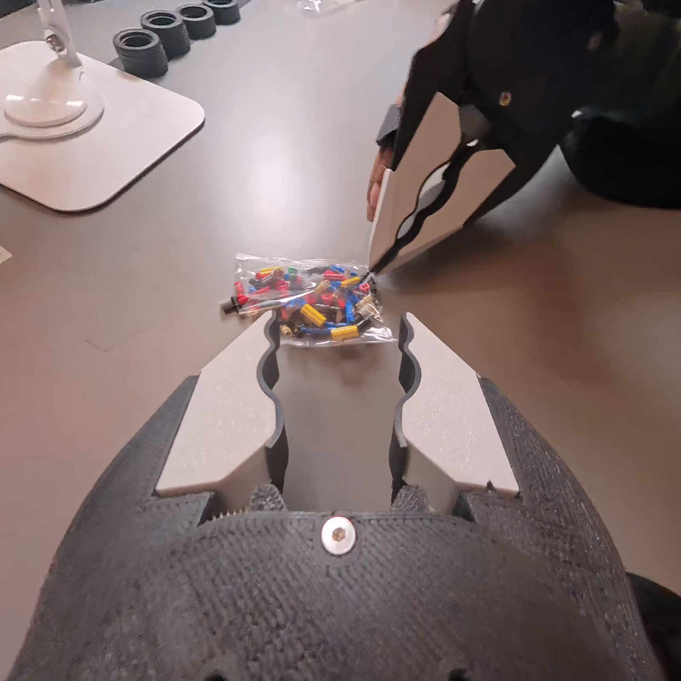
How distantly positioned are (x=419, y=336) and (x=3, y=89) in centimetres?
43.6

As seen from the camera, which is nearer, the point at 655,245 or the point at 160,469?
the point at 160,469

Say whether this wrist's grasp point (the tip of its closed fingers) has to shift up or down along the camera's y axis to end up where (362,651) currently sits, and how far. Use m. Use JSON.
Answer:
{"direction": "down", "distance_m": 0.056}

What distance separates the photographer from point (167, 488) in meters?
0.061

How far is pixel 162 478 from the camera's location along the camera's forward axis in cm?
6.3

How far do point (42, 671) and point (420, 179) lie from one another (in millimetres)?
210

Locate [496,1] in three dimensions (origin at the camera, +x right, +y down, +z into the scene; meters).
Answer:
(0.070, -0.151, 0.128)

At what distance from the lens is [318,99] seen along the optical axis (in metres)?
0.307

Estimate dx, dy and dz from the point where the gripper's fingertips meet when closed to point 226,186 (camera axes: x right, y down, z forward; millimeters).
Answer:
(-98, -118, 93)

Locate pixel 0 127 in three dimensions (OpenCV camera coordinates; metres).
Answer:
(-0.284, -0.178, 0.239)

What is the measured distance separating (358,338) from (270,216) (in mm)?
133

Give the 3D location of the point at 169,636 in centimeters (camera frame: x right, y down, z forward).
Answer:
(-2.4, 4.1, 4.0)

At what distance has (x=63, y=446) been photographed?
0.158m

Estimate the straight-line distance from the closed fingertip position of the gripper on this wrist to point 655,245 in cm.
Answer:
31.4

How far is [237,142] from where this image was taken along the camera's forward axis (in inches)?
10.61

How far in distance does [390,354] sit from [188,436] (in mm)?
145

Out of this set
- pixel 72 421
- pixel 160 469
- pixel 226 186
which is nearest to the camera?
pixel 160 469

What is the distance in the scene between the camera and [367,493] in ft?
0.530

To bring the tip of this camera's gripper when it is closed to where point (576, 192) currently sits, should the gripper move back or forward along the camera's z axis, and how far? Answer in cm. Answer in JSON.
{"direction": "forward", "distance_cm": 12.9}

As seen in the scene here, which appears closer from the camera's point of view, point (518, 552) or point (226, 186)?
point (518, 552)

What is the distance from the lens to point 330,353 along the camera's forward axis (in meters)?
0.193

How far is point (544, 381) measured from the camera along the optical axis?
0.649 ft

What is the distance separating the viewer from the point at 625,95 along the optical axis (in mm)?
212

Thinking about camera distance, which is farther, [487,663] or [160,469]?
[160,469]

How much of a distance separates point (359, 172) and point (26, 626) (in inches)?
14.01

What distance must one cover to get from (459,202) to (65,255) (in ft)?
0.898

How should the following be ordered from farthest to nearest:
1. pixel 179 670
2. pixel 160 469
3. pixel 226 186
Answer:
pixel 226 186 > pixel 160 469 > pixel 179 670
